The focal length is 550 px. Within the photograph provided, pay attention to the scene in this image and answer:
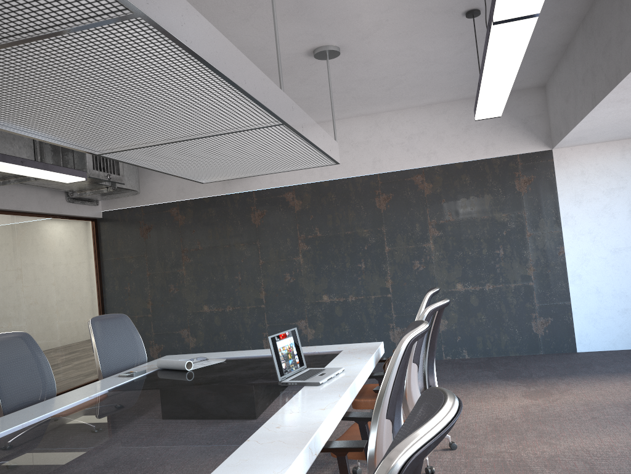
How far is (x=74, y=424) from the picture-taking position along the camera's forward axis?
2.69 meters

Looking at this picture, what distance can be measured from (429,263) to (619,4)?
3906 mm

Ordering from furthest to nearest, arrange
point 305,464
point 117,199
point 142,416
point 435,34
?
point 117,199, point 435,34, point 142,416, point 305,464

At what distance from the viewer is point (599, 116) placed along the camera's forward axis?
5227 millimetres

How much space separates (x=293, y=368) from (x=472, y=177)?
4678 millimetres

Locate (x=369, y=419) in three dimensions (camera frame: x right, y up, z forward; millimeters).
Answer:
(265, -893, 2681)

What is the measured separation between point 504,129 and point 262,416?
570 centimetres

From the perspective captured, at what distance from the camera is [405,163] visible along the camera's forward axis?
24.0 feet

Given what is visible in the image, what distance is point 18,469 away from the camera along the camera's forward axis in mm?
2100

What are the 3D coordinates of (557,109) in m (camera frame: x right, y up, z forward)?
(2.81, 1.48, 6.34)

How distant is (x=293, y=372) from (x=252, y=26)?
275 cm

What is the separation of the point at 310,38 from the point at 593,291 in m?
4.66

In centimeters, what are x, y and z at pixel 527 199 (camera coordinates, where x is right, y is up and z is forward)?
(269, 47, 694)

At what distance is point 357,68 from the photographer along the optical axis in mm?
5574

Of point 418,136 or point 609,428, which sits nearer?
point 609,428

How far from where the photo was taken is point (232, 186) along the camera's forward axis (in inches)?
311

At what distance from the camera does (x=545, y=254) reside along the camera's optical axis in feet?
22.5

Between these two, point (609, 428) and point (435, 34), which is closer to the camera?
point (609, 428)

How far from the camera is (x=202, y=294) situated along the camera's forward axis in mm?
7983

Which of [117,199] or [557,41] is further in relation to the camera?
[117,199]

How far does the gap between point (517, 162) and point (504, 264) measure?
51.8 inches

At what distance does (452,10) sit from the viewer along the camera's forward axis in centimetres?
445

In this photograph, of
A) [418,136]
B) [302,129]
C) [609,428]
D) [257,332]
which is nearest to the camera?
[302,129]
